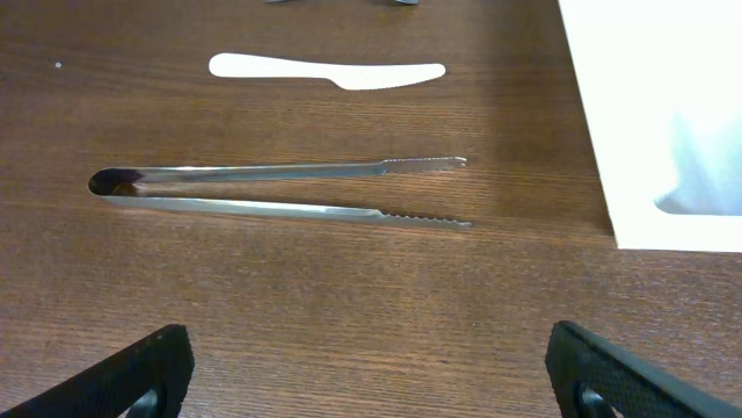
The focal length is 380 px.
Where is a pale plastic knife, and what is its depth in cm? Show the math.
Location: (238, 65)
Endpoints: (209, 67), (431, 79)
Apparent size = √((431 - 209)² + (79 - 67)²) = 222 px
True size ≈ 17.0 cm
Depth = focal length × true size / apparent size = 380 × 17.0 / 222 = 29.1 cm
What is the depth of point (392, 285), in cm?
19.8
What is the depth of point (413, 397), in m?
0.173
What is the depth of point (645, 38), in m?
0.252
